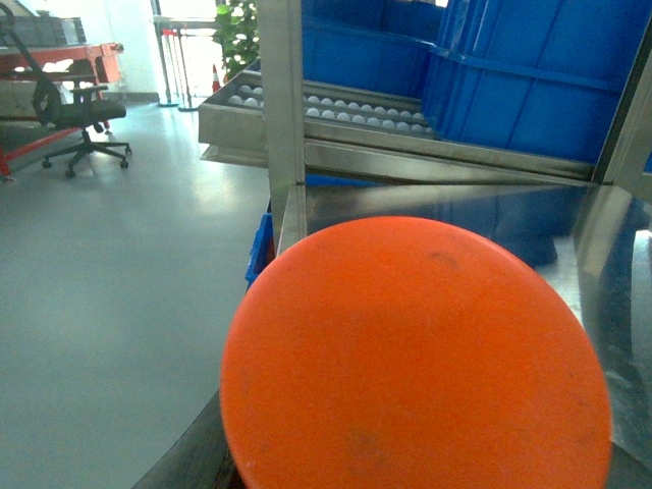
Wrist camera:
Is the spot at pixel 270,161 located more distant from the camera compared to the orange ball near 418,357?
Yes.
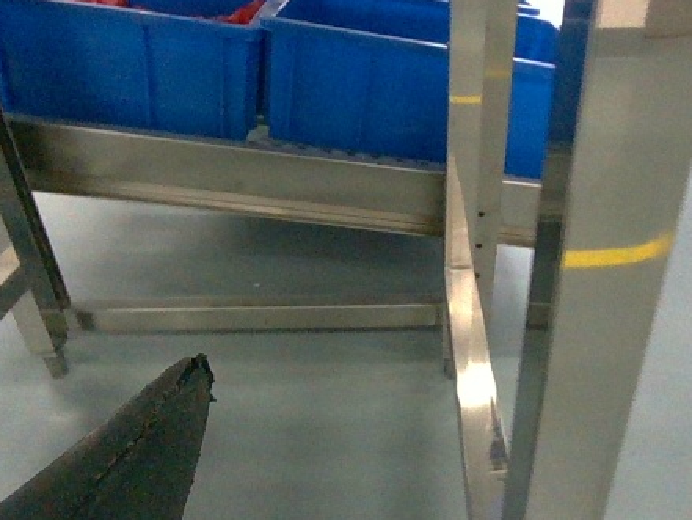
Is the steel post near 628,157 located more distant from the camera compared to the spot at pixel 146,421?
Yes.
